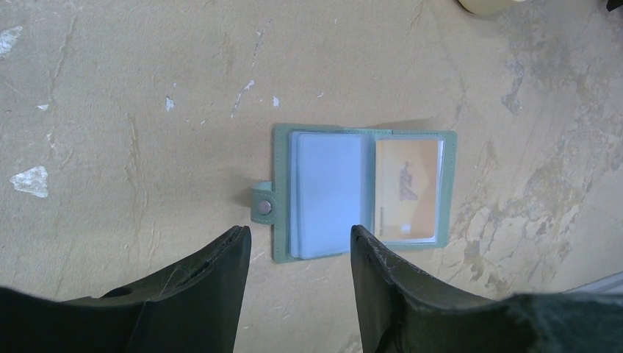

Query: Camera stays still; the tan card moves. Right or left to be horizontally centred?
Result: left
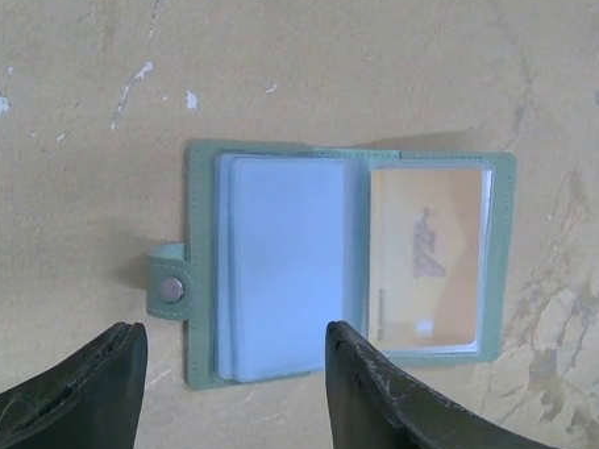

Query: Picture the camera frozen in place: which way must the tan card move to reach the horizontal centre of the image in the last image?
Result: left
